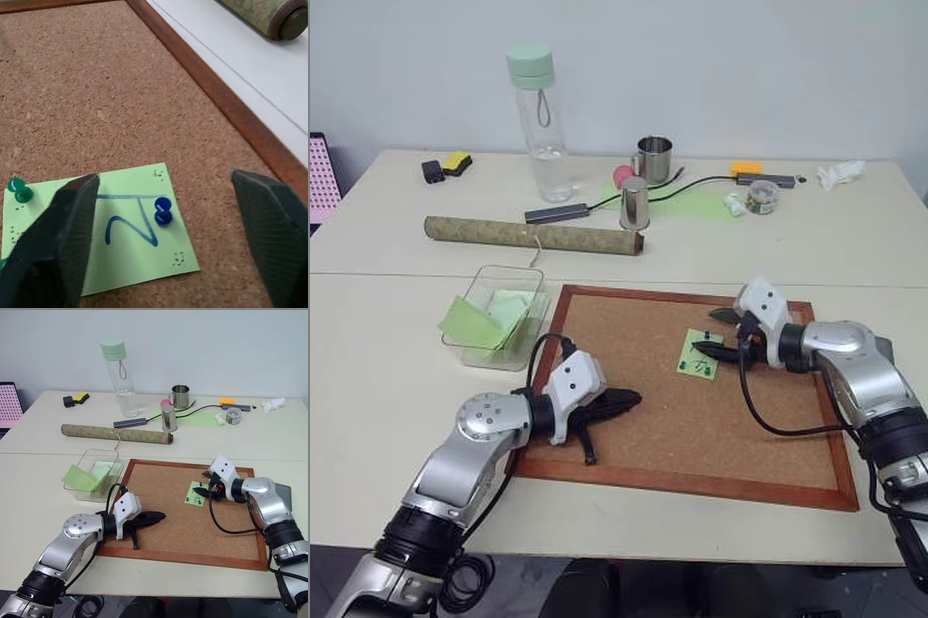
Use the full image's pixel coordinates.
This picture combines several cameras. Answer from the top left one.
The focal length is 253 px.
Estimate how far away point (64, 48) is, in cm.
18.2
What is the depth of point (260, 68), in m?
0.202
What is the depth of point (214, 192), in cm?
12.0
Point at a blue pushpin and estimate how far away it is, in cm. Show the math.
Position in the image: (163, 207)
Edges: (164, 197), (164, 225)
Span in the image = 225 - 197 = 28 px
Real span ~ 1.2 cm
Depth = focal length * real span / span in the image = 253 * 1.2 / 28 = 10.8 cm
